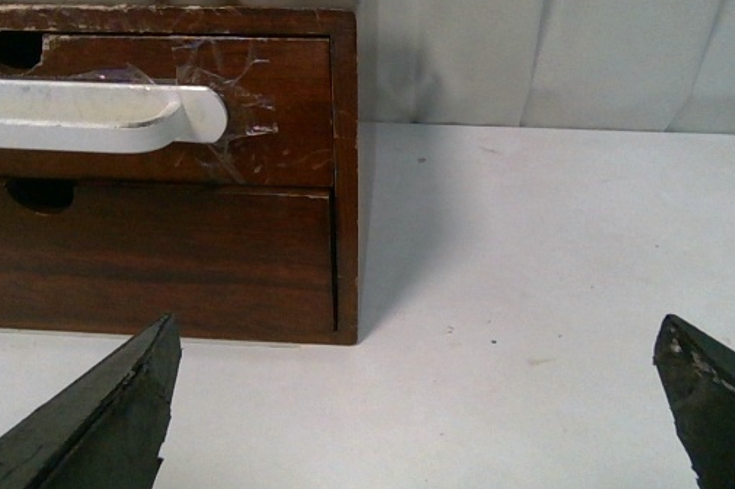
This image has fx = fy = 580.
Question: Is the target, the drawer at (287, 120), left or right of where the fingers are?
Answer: left

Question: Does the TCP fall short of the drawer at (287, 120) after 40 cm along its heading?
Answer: no

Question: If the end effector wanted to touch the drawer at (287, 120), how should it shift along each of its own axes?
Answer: left by 4.4 cm; down by 4.2 cm; forward by 19.4 cm

